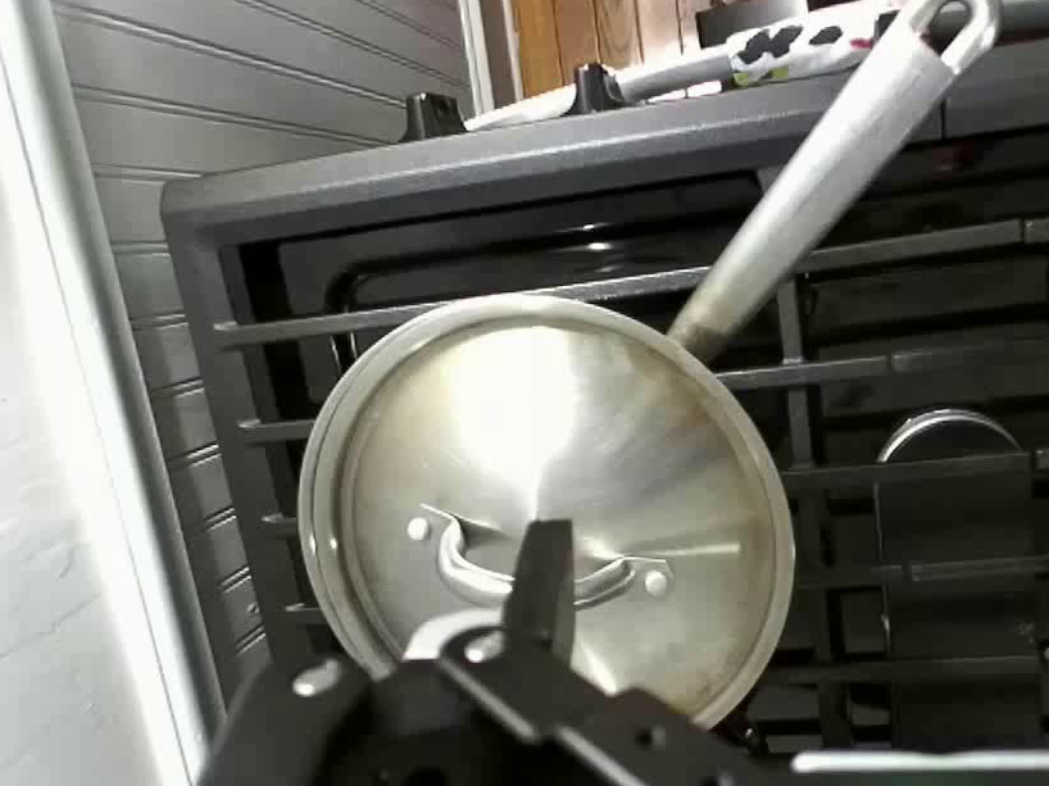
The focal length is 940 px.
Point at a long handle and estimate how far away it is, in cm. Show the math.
Position in the image: (893, 92)
Edge pixels: (805, 138), (866, 186)
Size in pixels = √((866 - 805)² + (186 - 138)²) = 78 px
Actual size ≈ 2.6 cm
Depth = focal length · actual size / size in pixels = 940 · 2.6 / 78 = 31.3 cm
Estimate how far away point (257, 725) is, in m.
0.100
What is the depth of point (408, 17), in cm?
95.8
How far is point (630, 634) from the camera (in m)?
0.361
